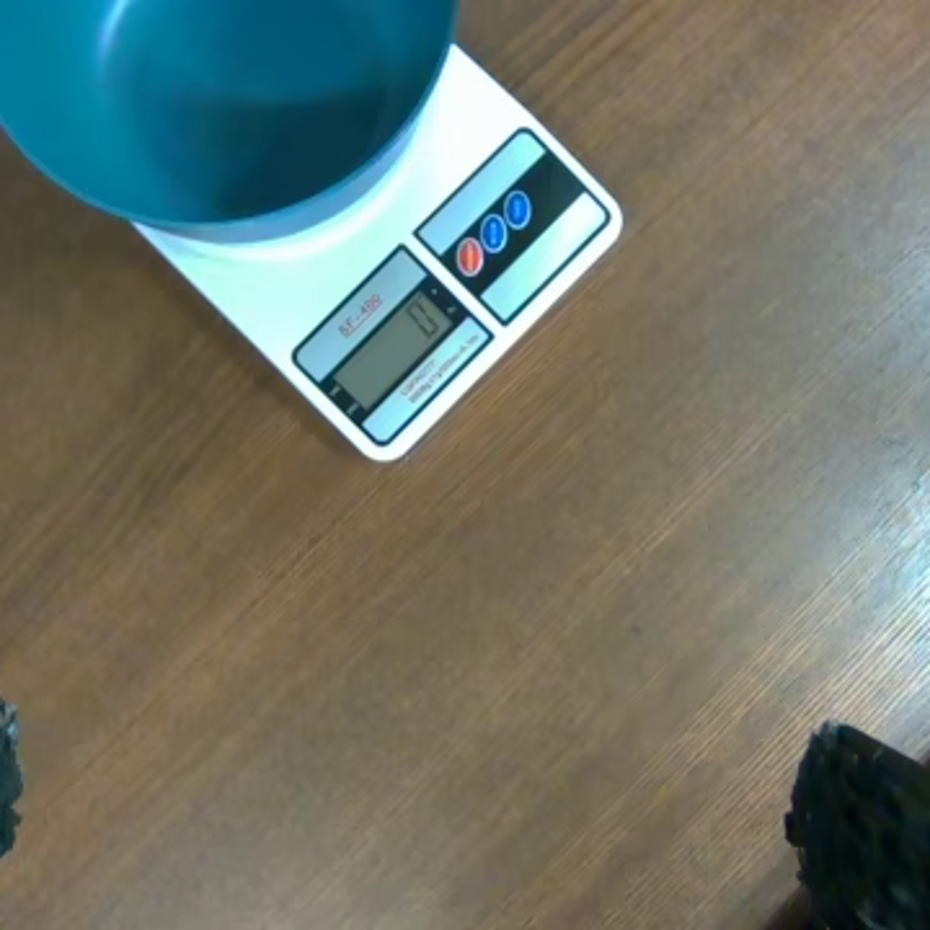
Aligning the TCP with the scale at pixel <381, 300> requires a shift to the left.
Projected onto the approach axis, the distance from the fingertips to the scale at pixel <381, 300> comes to 27.7 centimetres.
